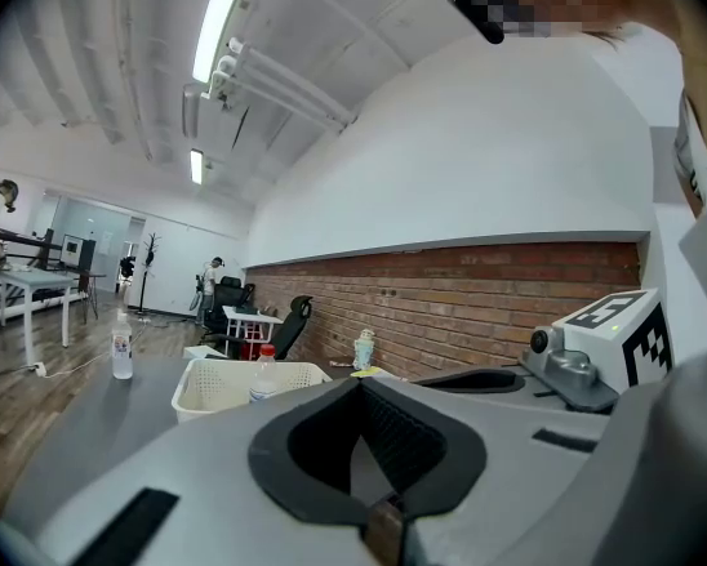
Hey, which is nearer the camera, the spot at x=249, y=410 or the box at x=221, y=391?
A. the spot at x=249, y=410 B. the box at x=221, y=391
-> A
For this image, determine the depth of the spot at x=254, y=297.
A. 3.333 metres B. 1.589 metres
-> A
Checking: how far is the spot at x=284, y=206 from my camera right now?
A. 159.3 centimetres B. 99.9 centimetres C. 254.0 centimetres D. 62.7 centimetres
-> C
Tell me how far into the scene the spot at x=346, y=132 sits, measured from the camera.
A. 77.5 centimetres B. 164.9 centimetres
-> B
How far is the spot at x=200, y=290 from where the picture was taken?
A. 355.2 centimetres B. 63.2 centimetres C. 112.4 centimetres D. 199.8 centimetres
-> A
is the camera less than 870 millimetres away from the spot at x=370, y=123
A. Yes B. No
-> B
